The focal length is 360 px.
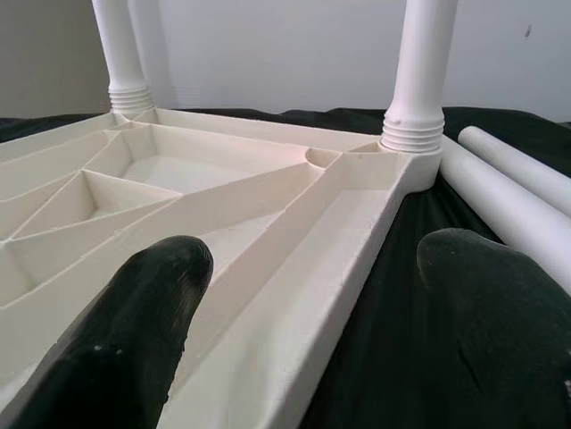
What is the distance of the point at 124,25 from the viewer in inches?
15.68

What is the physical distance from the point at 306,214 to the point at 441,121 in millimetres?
139

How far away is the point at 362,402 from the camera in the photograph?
141 millimetres

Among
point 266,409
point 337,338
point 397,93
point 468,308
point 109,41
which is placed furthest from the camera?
point 109,41

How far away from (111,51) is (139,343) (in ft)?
1.40

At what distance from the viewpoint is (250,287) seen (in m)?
0.18

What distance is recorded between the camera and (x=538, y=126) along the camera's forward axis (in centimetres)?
41.9

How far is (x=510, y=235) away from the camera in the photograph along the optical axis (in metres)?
0.21

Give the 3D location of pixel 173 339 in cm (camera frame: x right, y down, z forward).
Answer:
(-2.2, 2.6, 7.2)

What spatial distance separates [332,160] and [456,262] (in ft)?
0.70

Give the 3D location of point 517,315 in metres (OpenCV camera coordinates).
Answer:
(0.041, 0.019, 0.064)

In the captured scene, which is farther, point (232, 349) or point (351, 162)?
point (351, 162)

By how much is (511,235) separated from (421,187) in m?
0.09

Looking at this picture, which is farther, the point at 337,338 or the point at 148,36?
the point at 148,36

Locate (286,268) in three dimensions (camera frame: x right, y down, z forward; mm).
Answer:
(1, 33, 204)

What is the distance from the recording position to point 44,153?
31.9cm

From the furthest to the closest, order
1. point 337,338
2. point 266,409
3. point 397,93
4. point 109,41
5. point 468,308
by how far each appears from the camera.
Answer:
point 109,41 → point 397,93 → point 337,338 → point 266,409 → point 468,308

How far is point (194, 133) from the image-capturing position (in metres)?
0.35

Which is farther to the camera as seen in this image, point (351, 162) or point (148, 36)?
point (148, 36)

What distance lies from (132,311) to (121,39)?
16.63 inches

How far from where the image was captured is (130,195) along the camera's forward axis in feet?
0.80

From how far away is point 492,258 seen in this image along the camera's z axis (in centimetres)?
7.7

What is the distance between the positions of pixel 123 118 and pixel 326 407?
37.1 centimetres
